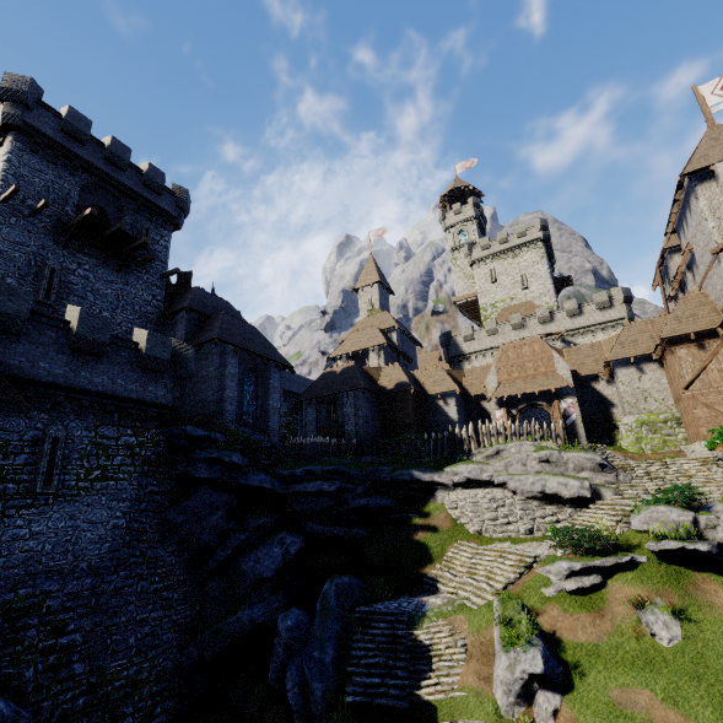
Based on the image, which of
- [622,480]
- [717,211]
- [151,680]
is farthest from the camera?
[717,211]

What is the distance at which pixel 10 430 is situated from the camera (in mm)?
14688

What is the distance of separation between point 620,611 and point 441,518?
1064 centimetres

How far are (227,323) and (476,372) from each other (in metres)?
23.5

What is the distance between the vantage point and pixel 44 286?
70.6 feet

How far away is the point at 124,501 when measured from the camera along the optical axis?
17541mm

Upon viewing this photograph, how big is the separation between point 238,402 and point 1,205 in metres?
15.9

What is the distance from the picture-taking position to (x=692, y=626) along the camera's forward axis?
480 inches

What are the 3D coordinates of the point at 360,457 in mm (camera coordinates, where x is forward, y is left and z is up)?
(30381, 69, -7471)

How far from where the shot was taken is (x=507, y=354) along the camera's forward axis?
32914mm

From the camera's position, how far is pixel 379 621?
16.3 m

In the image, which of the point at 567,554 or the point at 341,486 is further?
the point at 341,486

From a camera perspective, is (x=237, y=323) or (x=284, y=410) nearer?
(x=237, y=323)

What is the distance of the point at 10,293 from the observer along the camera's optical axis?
14.9 m

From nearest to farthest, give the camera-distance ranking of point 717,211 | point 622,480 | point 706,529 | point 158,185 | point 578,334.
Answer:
point 706,529
point 622,480
point 717,211
point 158,185
point 578,334

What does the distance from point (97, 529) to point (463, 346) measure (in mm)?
42760

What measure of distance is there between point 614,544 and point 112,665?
20.4 metres

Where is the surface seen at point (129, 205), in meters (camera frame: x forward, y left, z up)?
(27.48, 15.99, 10.73)

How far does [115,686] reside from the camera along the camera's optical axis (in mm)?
14905

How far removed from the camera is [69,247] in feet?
76.8

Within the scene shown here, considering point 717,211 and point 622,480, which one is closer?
point 622,480

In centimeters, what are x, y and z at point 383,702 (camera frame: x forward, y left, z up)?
(1311, -76, -1162)

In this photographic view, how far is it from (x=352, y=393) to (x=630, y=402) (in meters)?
20.3
